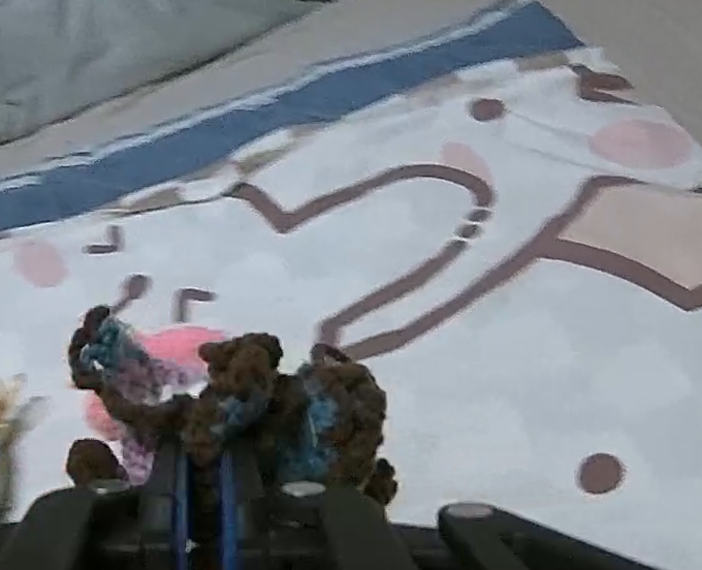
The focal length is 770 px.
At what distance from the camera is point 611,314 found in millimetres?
354

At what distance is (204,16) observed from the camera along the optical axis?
62.5 centimetres

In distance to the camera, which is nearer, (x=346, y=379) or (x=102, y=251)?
(x=346, y=379)

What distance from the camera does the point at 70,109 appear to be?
0.61m

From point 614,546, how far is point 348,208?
247 millimetres

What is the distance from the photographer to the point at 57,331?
0.42 metres

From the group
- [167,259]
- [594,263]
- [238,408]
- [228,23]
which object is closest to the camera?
[238,408]

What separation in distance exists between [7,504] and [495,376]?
0.790ft

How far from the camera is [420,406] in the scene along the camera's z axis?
0.34 meters

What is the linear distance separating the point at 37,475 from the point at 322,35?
1.399ft

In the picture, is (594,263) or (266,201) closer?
(594,263)

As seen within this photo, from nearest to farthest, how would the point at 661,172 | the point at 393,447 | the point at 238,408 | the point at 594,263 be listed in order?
the point at 238,408 → the point at 393,447 → the point at 594,263 → the point at 661,172

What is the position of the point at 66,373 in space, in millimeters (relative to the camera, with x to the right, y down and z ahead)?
(-153, 49, 396)

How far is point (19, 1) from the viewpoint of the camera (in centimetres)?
59.9

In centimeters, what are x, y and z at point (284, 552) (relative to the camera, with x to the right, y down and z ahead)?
(-0.7, 3.3, 9.0)

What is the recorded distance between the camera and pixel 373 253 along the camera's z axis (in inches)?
16.50

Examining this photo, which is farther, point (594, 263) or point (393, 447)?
point (594, 263)

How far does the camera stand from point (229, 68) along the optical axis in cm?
61.6

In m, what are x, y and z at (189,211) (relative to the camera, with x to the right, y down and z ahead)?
(-0.099, -0.046, 0.466)

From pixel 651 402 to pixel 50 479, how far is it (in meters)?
0.28

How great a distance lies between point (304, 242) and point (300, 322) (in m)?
0.06

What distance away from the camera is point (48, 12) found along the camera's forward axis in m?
0.60

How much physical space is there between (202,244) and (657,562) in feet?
1.00
